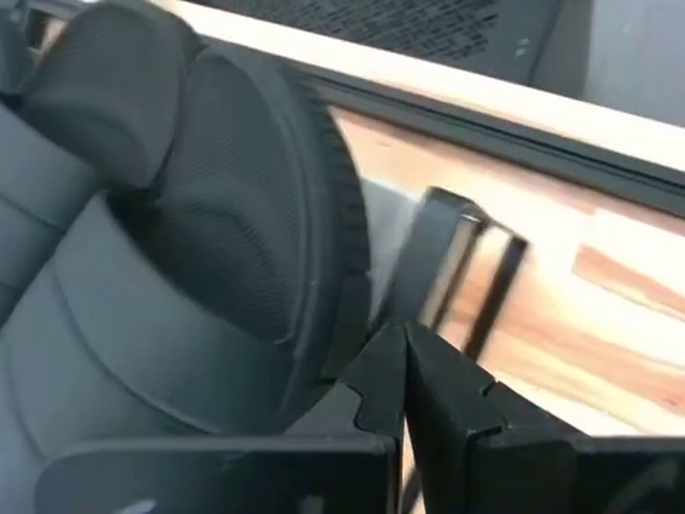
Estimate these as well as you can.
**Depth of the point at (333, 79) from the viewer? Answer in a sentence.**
The camera is separated from the point at (333, 79) by 32.2 centimeters.

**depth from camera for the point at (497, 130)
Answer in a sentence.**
The range from the camera to the point at (497, 130) is 27.3 centimeters.

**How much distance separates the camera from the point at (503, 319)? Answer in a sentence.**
In this image, the depth of the point at (503, 319) is roughly 28.0 centimeters.

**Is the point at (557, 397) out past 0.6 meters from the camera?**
no

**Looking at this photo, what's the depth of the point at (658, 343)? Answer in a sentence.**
Relative to the camera, the point at (658, 343) sits at a depth of 24.3 centimeters.

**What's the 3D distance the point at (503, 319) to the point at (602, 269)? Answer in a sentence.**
In the real scene, the point at (503, 319) and the point at (602, 269) are separated by 6.3 centimeters, point to point.

